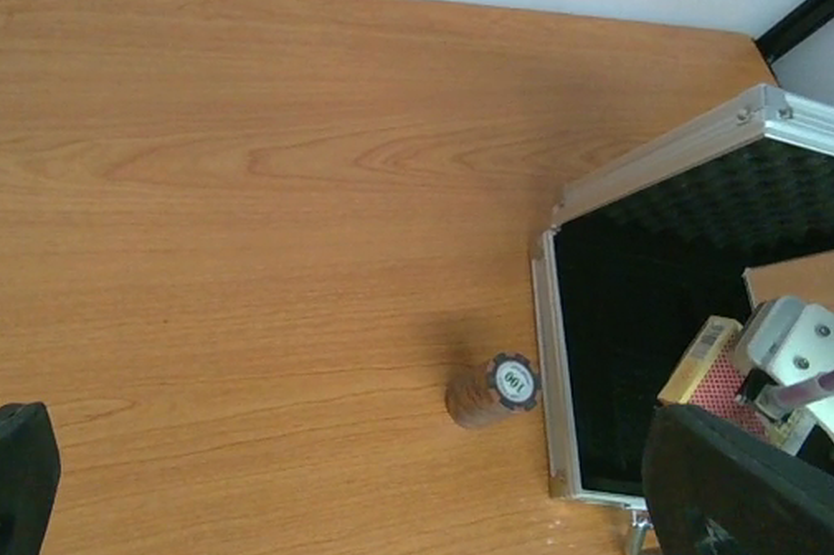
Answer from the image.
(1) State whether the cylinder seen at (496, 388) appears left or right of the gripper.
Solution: Right
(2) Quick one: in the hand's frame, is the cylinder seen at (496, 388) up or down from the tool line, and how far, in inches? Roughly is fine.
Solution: 8 in down
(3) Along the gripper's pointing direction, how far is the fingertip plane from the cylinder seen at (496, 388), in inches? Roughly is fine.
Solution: 10 in
